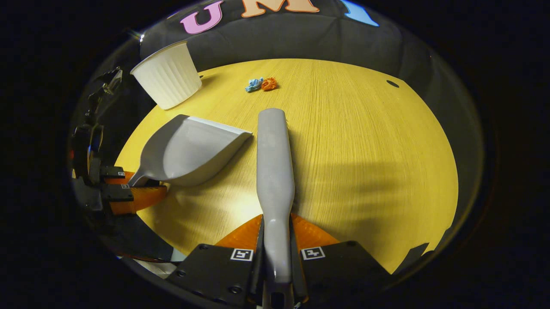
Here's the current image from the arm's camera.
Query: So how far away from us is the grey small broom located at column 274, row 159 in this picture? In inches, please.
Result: Roughly 5.5 in from the viewpoint.
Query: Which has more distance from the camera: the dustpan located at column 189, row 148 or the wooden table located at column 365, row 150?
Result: I think the dustpan.
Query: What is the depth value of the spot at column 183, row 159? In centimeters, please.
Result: The spot at column 183, row 159 sits about 22.2 cm away.
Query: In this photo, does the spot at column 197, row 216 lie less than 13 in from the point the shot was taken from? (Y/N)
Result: Y
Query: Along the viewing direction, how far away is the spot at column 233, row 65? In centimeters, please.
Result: Maybe 51.8 cm.
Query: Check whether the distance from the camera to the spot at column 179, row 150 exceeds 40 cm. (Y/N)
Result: N
